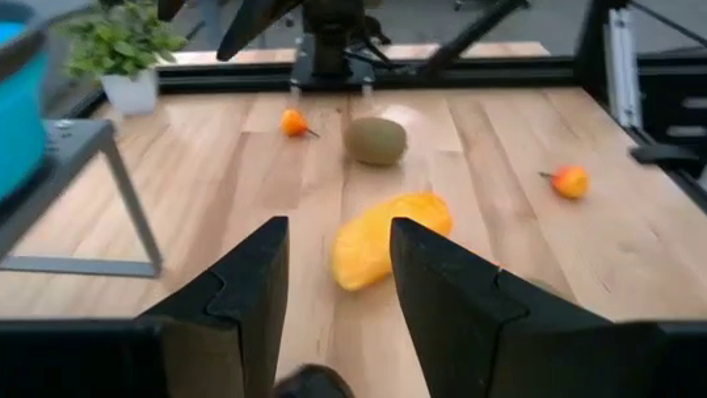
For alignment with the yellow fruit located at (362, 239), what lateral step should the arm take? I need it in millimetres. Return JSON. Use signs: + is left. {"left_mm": -36}
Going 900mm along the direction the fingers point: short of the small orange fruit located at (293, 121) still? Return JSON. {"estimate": false}
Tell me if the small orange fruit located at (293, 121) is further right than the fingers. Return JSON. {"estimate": false}
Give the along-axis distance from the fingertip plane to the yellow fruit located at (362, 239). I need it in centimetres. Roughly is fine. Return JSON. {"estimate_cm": 20}
